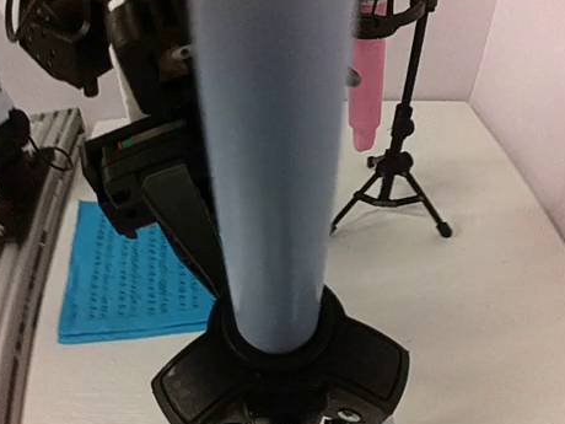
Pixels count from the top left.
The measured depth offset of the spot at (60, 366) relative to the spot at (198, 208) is 24.3 centimeters.
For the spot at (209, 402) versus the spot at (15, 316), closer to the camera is the spot at (209, 402).
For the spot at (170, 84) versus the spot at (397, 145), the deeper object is the spot at (397, 145).
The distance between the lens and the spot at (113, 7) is 8.8 centimeters.
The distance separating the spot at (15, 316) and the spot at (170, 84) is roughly 44.0 centimeters.
